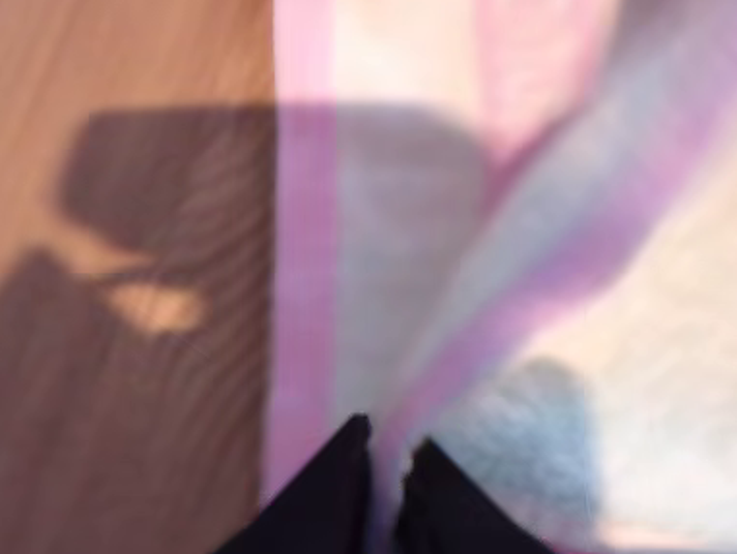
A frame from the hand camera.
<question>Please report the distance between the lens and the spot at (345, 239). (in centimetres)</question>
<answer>Approx. 17.4 centimetres</answer>
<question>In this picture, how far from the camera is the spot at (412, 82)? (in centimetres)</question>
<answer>Approx. 17.4 centimetres</answer>
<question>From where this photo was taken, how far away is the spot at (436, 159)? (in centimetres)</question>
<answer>Approx. 17.2 centimetres</answer>
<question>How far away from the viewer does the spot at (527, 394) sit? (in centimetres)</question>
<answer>Approx. 16.1 centimetres</answer>
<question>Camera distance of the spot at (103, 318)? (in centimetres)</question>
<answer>Approx. 18.5 centimetres</answer>
